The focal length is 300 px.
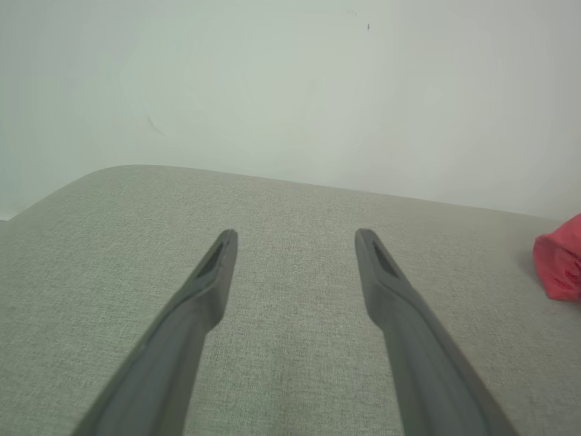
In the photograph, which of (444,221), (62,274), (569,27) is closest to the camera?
(62,274)

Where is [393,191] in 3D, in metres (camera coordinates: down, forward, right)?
(-0.059, 0.663, 0.232)

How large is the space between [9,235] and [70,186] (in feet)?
0.419

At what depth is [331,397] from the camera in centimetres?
18.5

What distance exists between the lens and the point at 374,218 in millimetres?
382

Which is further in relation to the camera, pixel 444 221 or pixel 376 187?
pixel 376 187

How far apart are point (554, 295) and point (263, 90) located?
0.548m

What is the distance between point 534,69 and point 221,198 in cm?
62.9

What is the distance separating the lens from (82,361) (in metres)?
0.185

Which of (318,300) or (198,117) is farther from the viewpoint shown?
(198,117)

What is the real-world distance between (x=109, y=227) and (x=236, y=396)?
0.755ft

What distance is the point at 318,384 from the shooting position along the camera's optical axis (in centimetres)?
19.1

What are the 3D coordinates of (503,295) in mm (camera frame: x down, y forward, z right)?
(77, 278, 210)

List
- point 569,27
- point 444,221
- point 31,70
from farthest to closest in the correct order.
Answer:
1. point 31,70
2. point 569,27
3. point 444,221

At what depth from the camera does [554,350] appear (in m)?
0.230

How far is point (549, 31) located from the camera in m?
0.514

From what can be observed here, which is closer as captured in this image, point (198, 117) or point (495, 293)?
point (495, 293)

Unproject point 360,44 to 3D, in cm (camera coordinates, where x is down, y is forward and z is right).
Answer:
(-31.7, 54.2, 12.8)

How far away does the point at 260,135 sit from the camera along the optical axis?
24.43 inches

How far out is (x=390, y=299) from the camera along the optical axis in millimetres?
78

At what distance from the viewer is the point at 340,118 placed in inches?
23.59

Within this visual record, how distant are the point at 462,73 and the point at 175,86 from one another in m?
0.553

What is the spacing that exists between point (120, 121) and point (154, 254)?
0.473 metres
